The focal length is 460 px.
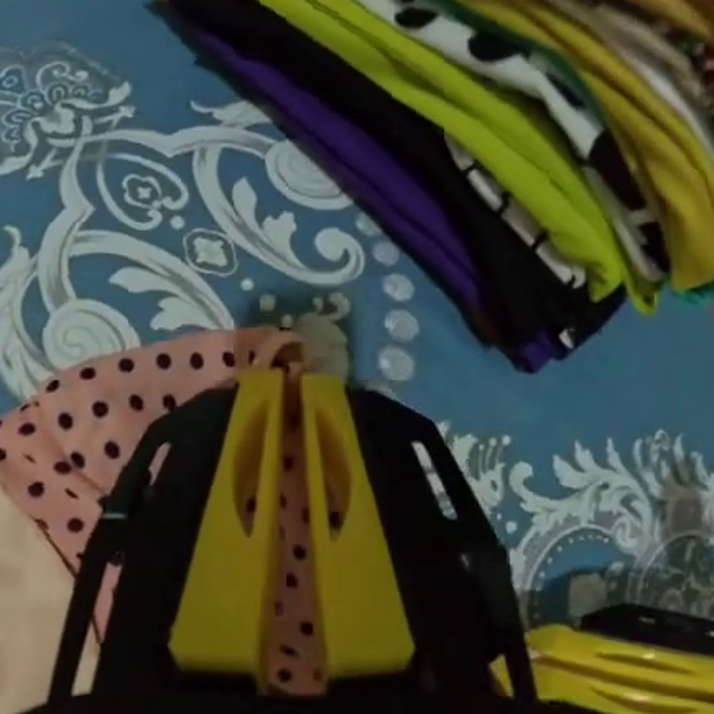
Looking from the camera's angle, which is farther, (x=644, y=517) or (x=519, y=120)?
(x=644, y=517)

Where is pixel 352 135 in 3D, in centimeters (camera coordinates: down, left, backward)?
(-13.3, 0.0, -26.1)

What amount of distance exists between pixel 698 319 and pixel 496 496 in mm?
308

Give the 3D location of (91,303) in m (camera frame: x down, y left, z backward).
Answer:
(-0.033, 0.151, -0.235)

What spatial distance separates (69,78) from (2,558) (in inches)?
13.03

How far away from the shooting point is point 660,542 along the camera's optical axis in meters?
0.315

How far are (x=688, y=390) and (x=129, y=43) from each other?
21.95 inches

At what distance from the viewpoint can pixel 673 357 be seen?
1.205 ft

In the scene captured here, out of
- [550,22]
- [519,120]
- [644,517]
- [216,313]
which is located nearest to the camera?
[550,22]

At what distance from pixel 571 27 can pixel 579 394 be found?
0.792 ft

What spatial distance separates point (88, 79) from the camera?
271 mm

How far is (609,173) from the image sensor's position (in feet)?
0.609

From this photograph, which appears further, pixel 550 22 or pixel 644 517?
pixel 644 517

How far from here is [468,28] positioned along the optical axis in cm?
19.0

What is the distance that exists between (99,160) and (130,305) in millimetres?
109

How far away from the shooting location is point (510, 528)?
276 mm

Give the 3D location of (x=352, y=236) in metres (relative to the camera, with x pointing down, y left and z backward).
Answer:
(-0.079, 0.002, -0.298)

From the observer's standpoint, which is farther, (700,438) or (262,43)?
(700,438)

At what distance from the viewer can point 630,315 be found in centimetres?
35.9

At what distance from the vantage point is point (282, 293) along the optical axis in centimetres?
27.2

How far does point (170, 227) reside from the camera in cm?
26.2

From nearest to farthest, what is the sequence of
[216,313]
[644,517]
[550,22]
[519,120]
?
[550,22] < [519,120] < [216,313] < [644,517]

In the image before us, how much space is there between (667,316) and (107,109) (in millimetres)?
490
